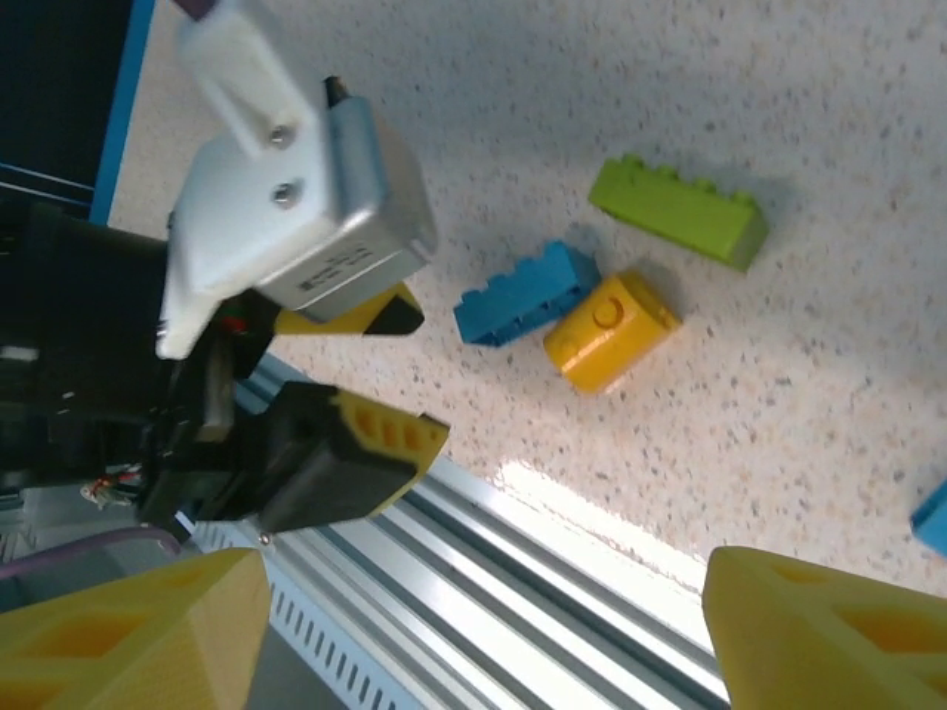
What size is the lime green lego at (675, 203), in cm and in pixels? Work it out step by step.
Actual size: about 6.8 cm
Opposite edges: (600, 172), (762, 240)
Size in the image = sqrt((762 - 600)^2 + (240 - 172)^2) = 176 px
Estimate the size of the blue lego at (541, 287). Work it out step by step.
Actual size: about 7.0 cm
Opposite edges: (461, 334), (593, 258)
Size in the image = sqrt((593 - 461)^2 + (334 - 258)^2) = 152 px
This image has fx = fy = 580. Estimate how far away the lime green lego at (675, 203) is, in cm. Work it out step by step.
Depth = focal length * actual size / size in the image = 580 * 6.8 / 176 = 22.4 cm
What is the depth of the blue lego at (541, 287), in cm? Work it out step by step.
Depth = focal length * actual size / size in the image = 580 * 7.0 / 152 = 26.7 cm
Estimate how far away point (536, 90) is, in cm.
29.3
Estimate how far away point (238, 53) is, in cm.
12.5
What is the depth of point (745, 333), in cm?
23.0
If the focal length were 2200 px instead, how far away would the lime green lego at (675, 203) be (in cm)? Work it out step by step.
Depth = focal length * actual size / size in the image = 2200 * 6.8 / 176 = 85.0 cm
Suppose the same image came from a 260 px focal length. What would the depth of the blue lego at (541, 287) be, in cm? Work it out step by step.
Depth = focal length * actual size / size in the image = 260 * 7.0 / 152 = 12.0 cm
